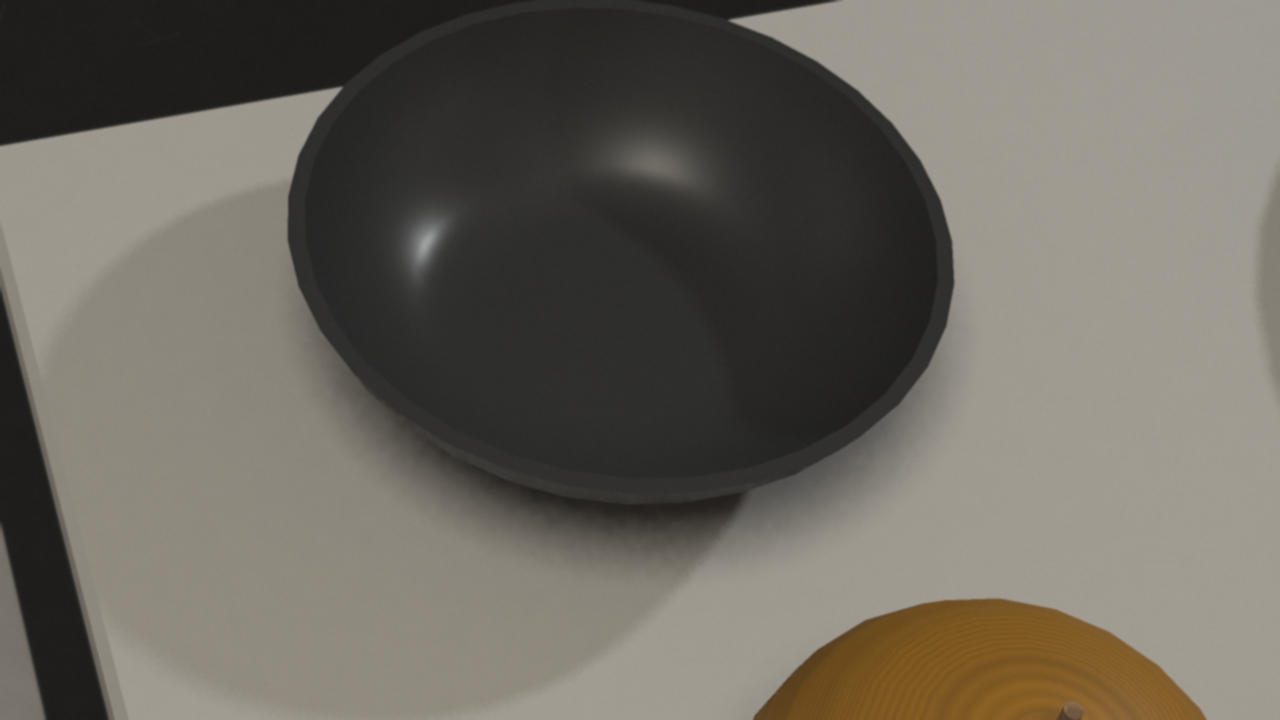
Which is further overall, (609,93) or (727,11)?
(727,11)

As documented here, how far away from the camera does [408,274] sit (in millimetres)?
368

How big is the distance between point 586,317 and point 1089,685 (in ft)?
0.465

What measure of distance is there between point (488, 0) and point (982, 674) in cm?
35.0

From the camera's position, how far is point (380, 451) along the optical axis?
1.153 ft

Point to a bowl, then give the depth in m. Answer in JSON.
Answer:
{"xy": [620, 249], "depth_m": 0.384}

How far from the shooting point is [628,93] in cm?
39.3

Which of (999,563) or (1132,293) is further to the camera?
(1132,293)

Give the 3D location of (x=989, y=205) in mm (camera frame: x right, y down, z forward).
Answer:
(72, -32, 409)

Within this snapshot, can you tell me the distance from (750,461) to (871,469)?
30mm

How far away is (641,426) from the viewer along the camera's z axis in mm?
357

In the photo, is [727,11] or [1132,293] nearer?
[1132,293]

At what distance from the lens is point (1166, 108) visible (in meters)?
0.435

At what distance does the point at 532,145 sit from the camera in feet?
1.279

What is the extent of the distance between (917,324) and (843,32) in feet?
0.365

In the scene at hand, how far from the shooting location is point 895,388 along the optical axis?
0.334 m

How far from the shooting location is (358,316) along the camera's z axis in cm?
34.8

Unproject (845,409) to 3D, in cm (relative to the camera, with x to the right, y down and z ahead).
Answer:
(3.6, 0.9, 34.6)
